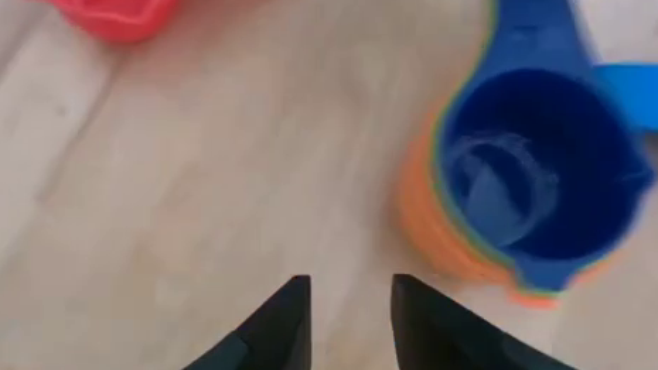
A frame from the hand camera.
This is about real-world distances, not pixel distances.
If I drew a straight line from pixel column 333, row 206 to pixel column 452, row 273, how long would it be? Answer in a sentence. The 3D distance between pixel column 333, row 206 and pixel column 452, row 273 comes to 5.9 cm.
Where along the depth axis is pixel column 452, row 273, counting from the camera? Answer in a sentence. Seen from the camera, pixel column 452, row 273 lies at a depth of 19.4 cm.
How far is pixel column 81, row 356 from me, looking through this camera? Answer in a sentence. Relative to the camera, pixel column 81, row 356 sits at a depth of 17.8 cm.
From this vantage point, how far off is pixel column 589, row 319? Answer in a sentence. The z-distance from the camera to pixel column 589, row 319 is 21.1 cm.
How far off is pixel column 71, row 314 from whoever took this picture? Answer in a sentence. The camera is separated from pixel column 71, row 314 by 18.2 cm.
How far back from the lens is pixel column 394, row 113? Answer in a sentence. From the look of it, pixel column 394, row 113 is 22.6 cm from the camera.
